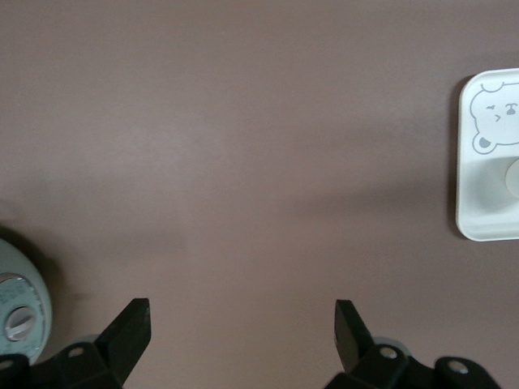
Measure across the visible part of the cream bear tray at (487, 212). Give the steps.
Physical size: about 22.2 cm
Edges: (487, 71), (487, 240)
Size in pixels = 240 - 71 = 169 px
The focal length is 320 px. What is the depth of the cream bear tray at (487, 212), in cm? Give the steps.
Distance = focal length * physical size / size in pixels = 320 * 22.2 / 169 = 42.0 cm
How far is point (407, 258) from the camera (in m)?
0.446
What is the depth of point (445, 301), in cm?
45.4
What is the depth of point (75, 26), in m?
0.412
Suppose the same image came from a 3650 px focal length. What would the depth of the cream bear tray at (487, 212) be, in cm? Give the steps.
Distance = focal length * physical size / size in pixels = 3650 * 22.2 / 169 = 479.5 cm
